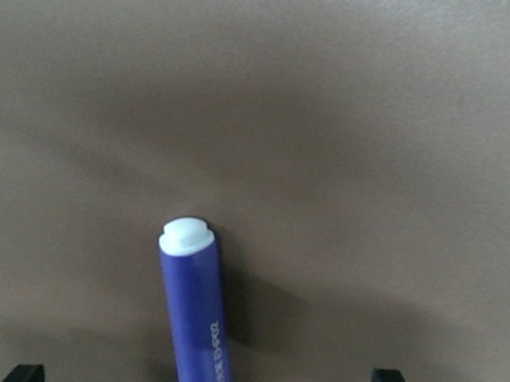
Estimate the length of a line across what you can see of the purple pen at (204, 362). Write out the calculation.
True size: about 1.5 cm
Edge pixels: (176, 366), (227, 360)
Size in pixels = sqrt((227 - 176)^2 + (366 - 360)^2) = 51 px
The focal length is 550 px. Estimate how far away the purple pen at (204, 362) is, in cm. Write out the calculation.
Distance = focal length * true size / size in pixels = 550 * 1.5 / 51 = 16.2 cm
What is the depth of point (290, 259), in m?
0.155
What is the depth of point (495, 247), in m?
0.150
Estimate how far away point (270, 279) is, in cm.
15.8
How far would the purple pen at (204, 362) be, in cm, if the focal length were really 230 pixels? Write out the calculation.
Distance = focal length * true size / size in pixels = 230 * 1.5 / 51 = 6.8 cm
